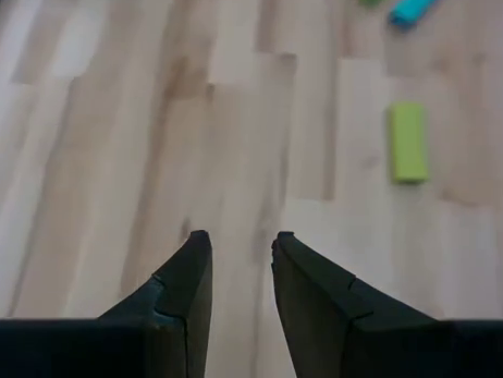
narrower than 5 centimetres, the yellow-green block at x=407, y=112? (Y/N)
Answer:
Y
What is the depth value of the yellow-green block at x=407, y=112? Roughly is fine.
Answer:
0.32 metres
